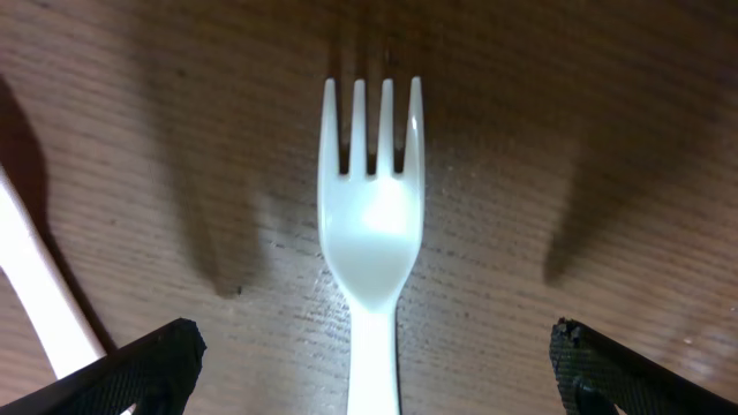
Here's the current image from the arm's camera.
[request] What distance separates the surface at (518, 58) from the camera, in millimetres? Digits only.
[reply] 78
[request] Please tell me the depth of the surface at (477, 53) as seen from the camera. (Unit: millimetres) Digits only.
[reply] 78
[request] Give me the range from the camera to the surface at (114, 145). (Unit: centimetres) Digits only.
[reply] 9
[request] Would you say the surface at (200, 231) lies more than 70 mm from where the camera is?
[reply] yes
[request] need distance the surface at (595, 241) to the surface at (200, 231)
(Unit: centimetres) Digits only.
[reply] 10
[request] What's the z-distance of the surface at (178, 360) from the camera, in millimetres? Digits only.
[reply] 87
